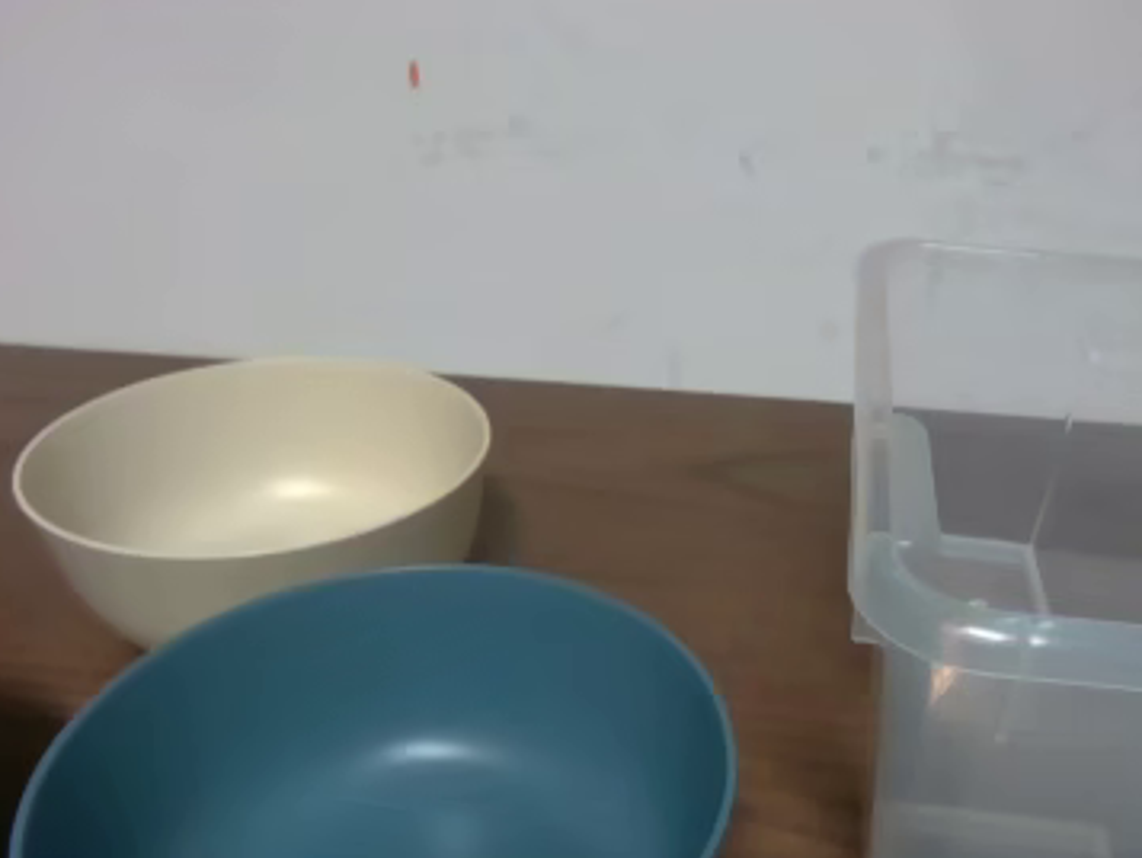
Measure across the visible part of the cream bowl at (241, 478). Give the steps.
Actual size ≈ 16.0 cm
Opposite edges: (48, 541), (485, 418)
Size in pixels = sqrt((485 - 48)^2 + (541 - 418)^2) = 454 px
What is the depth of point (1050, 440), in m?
0.43
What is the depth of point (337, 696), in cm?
32.3
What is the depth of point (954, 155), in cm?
53.9
